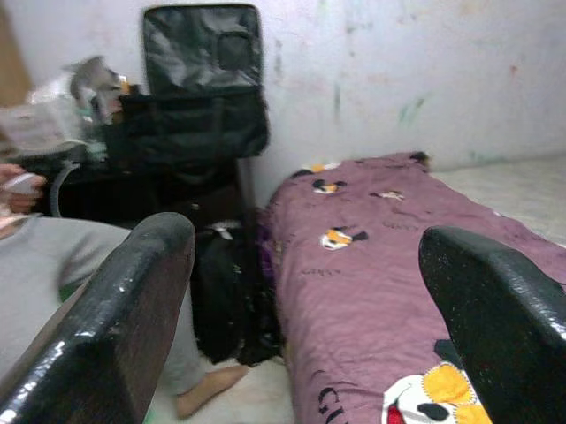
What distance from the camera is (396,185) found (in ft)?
4.391

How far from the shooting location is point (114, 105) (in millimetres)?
1219

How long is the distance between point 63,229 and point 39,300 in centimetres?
22.9

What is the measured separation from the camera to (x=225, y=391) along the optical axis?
1.062 metres

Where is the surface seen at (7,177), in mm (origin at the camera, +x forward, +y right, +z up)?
(754, -588, 70)

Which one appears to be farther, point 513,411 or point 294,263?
point 294,263

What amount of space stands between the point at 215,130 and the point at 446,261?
1049 mm

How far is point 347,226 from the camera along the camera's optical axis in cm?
106.4

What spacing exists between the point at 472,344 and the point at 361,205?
44.42 inches

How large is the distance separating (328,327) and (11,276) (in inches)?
22.16

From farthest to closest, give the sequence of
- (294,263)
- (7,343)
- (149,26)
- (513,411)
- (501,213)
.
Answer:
(149,26) > (501,213) > (294,263) > (7,343) > (513,411)

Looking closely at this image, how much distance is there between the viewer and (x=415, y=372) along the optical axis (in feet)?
1.804

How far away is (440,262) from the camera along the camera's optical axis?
91 mm

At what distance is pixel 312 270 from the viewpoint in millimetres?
884

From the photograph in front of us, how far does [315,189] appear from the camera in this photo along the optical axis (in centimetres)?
135.5

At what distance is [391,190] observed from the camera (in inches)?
50.87

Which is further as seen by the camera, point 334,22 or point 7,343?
point 334,22

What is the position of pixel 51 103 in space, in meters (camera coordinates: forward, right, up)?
(1.127, -0.741, 0.337)

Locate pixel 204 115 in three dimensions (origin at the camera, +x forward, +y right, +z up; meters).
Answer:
(1.069, -0.246, 0.284)

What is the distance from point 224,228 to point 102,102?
0.584 meters

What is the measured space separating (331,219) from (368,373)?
0.601 metres

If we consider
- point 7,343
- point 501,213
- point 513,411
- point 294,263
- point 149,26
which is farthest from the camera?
point 149,26

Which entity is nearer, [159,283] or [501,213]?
[159,283]
